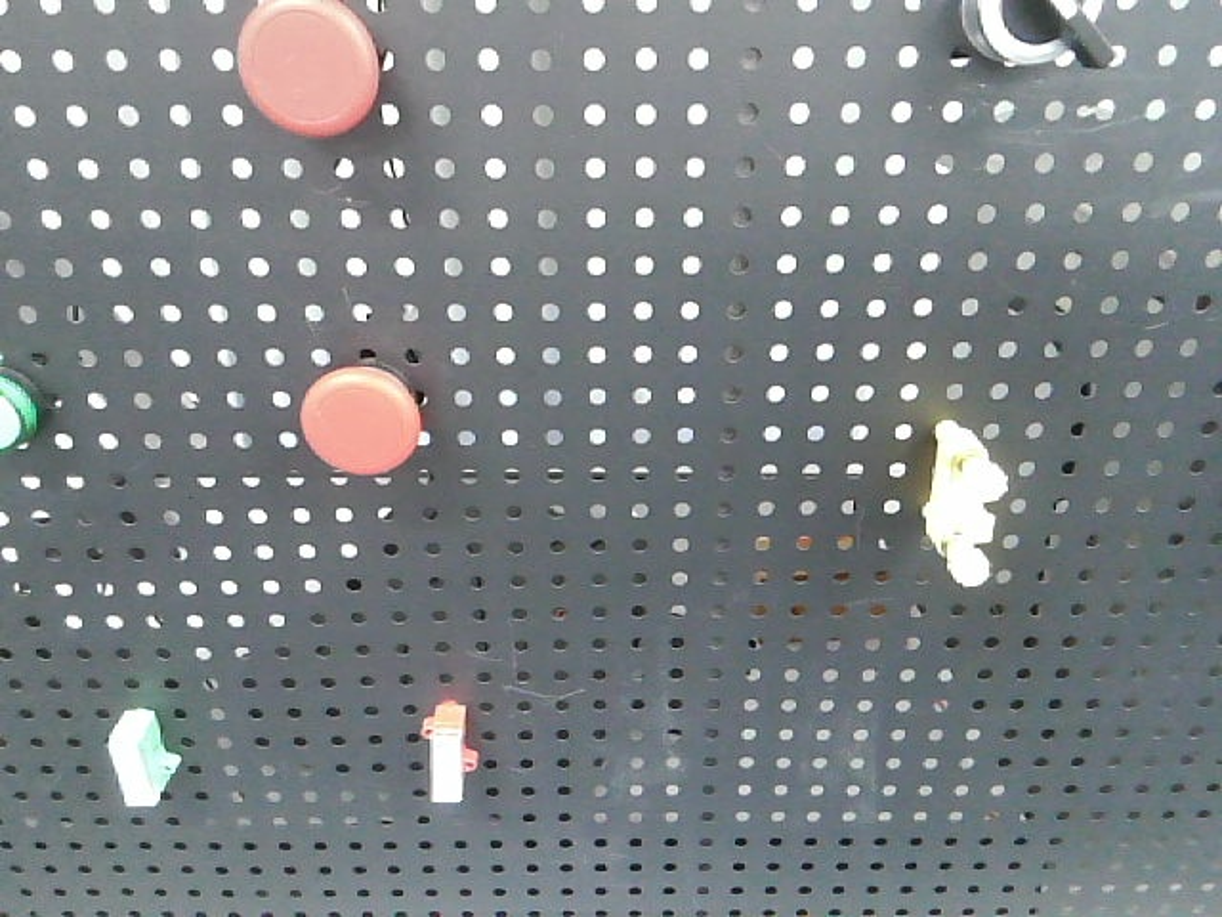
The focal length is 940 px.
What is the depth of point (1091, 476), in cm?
35.1
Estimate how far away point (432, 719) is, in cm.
39.4
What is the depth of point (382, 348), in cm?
32.1
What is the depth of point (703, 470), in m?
0.347
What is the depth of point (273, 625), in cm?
37.3
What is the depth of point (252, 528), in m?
0.353
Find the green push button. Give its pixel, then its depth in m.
(20, 409), 0.316 m
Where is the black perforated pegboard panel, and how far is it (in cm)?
(459, 457), 34.2 cm
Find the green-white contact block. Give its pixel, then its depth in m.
(140, 757), 0.381 m
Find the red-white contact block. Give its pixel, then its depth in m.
(451, 757), 0.383 m
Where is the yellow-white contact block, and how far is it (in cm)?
(967, 480), 30.9 cm
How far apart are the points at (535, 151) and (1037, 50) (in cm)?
15.1
